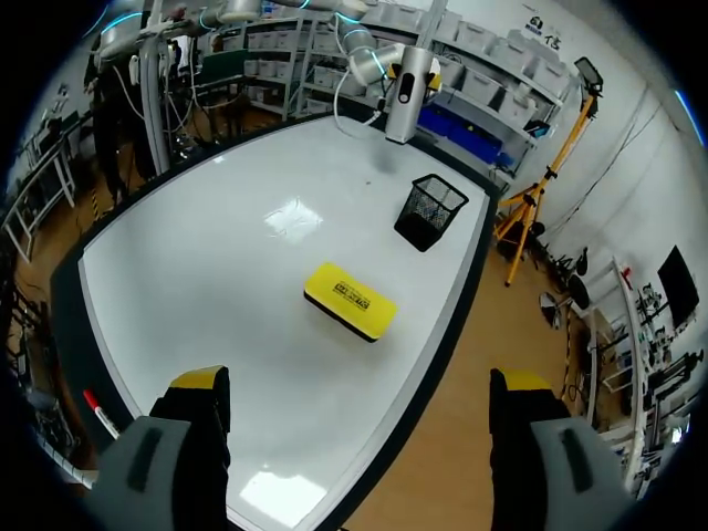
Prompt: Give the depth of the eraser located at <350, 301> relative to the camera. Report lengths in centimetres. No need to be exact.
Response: 27

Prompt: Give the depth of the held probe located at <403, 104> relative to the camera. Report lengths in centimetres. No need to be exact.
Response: 31

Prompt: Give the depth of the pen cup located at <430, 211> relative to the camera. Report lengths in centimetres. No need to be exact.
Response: 33

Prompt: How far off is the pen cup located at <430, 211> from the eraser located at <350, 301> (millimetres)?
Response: 182

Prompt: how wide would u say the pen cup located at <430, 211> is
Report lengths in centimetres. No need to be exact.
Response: 7

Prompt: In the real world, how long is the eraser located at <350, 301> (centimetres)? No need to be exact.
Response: 11

